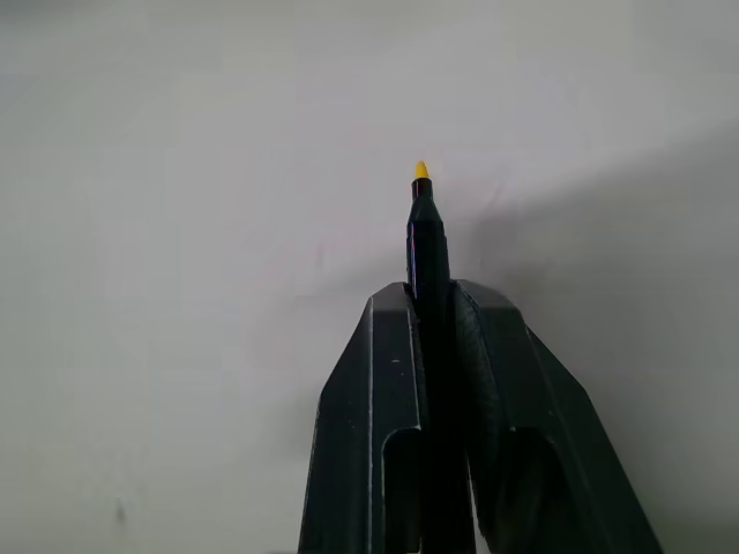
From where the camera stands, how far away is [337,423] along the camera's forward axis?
62 mm

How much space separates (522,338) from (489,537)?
0.029 metres

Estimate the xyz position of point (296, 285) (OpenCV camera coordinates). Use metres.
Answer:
(-0.021, 0.003, 0.141)

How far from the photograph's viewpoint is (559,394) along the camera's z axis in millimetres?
63

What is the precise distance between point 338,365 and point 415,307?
2.5 cm

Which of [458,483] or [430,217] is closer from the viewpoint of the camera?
[458,483]

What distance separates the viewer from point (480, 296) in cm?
8.0

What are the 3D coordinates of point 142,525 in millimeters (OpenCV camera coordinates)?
(-58, 66, 119)

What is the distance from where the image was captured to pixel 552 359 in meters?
0.067

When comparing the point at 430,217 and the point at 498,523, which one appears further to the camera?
the point at 430,217

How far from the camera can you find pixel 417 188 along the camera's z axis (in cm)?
10.6

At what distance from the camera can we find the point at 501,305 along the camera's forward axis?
0.075 metres

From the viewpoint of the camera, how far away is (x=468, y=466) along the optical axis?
0.072 meters

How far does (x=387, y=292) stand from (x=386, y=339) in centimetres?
2.0

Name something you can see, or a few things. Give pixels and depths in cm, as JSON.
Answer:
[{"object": "marker", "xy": [424, 237], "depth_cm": 9.6}]

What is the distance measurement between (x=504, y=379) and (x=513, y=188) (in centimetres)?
9.6

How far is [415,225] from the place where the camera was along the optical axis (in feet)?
0.322
